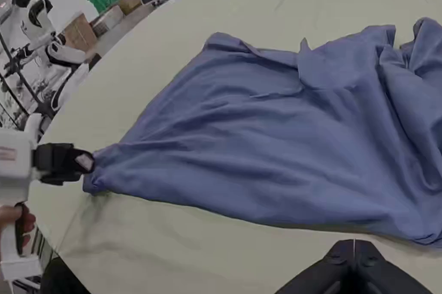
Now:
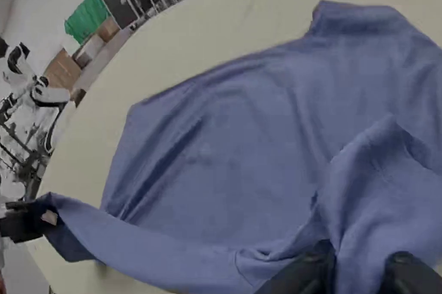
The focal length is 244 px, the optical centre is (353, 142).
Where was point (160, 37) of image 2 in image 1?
[191, 10]
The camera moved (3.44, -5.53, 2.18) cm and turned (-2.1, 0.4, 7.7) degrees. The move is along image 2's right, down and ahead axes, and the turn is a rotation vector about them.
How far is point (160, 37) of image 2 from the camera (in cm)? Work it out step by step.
Same point in image 1: (191, 10)
Lens distortion: too large to triangulate
Depth ≈ 73.1 cm
